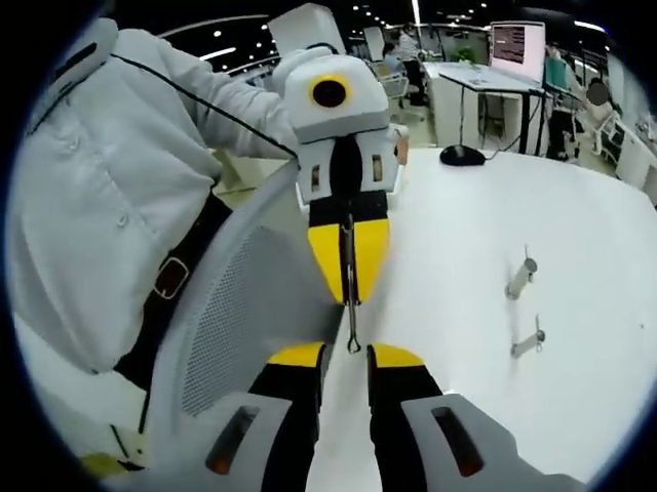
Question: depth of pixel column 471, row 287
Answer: Roughly 24.1 cm

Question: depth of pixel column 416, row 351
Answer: Roughly 21.7 cm

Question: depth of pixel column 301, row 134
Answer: Roughly 15.2 cm

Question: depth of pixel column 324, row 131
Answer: Roughly 14.9 cm

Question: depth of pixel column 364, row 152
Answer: Roughly 14.5 cm

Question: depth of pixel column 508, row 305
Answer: Roughly 20.6 cm

